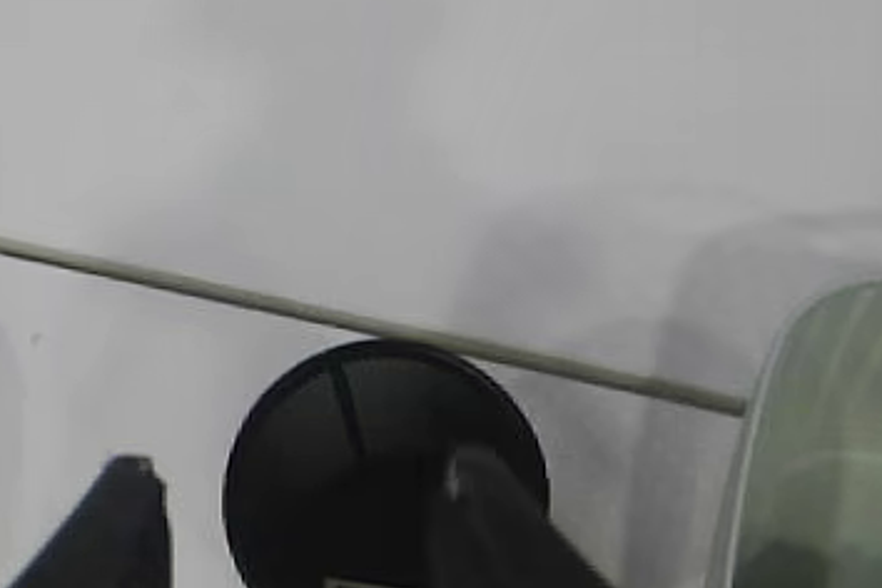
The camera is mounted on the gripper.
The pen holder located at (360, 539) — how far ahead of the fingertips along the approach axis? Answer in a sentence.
Along where the gripper points, the separation between its tips and the pen holder located at (360, 539) is 22.1 cm.
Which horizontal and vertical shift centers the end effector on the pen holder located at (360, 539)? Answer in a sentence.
The in-plane displacement between the gripper axis and the pen holder located at (360, 539) amounts to 2.6 cm to the right and 18.3 cm down.
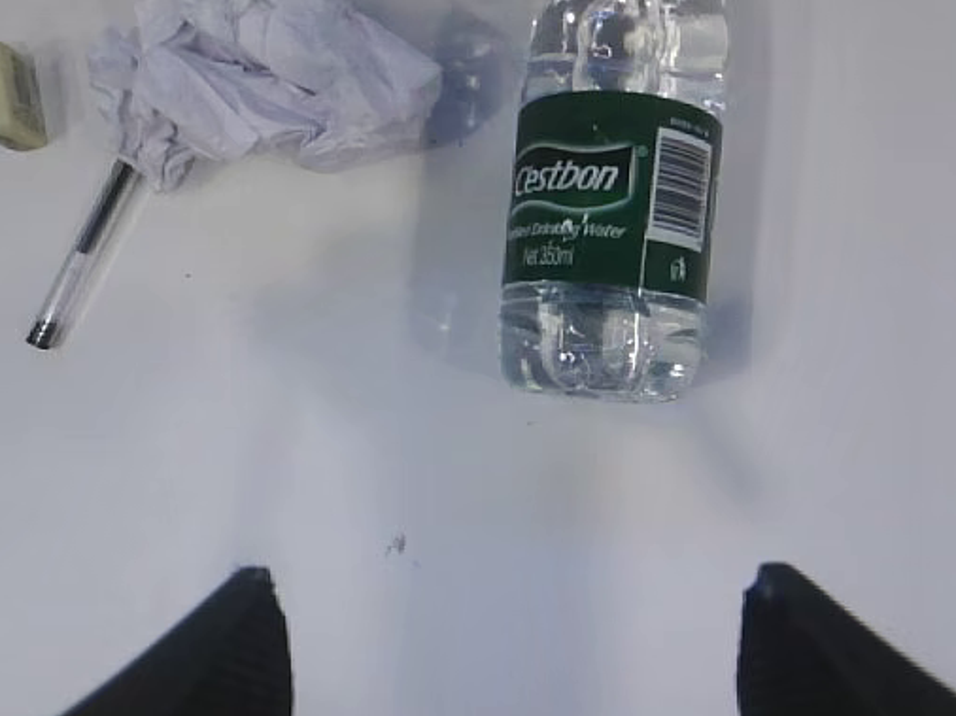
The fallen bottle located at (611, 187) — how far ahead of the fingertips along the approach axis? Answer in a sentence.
Along where the gripper points, the separation between its tips and the fallen bottle located at (611, 187) is 15.6 cm.
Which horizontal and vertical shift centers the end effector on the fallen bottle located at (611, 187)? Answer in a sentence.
The in-plane displacement between the gripper axis and the fallen bottle located at (611, 187) amounts to 3.2 cm to the right and 2.1 cm up.
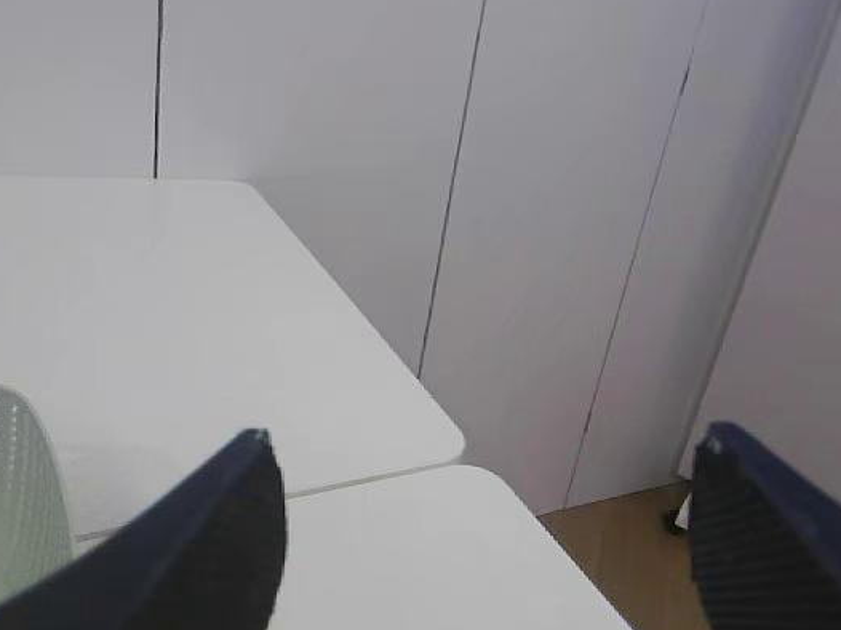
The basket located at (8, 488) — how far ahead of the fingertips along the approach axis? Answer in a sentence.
Along where the gripper points, the separation between its tips and the basket located at (8, 488) is 20.6 cm.
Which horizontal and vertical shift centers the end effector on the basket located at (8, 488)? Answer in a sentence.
The in-plane displacement between the gripper axis and the basket located at (8, 488) amounts to 22.1 cm to the left and 16.9 cm down.
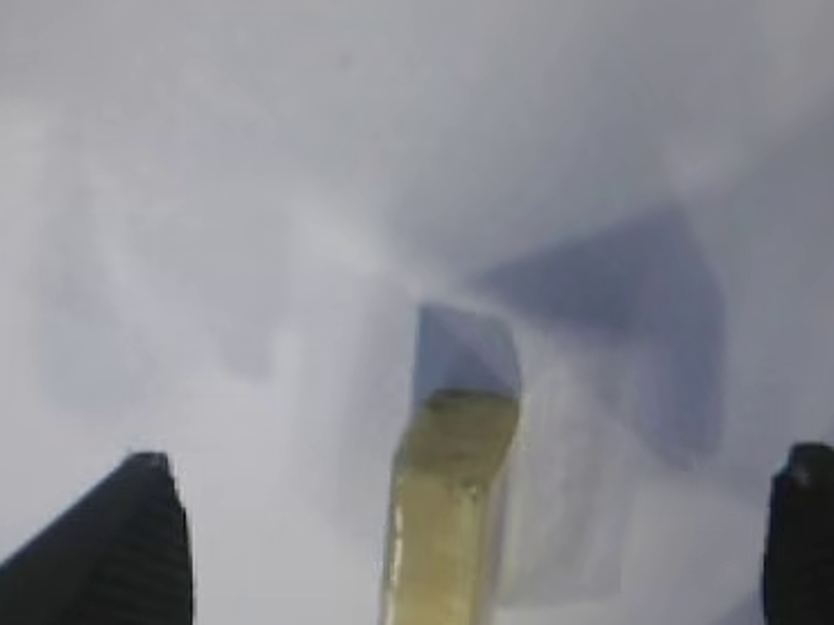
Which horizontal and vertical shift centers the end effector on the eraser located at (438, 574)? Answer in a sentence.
The in-plane displacement between the gripper axis and the eraser located at (438, 574) amounts to 0.4 cm to the left and 1.2 cm down.
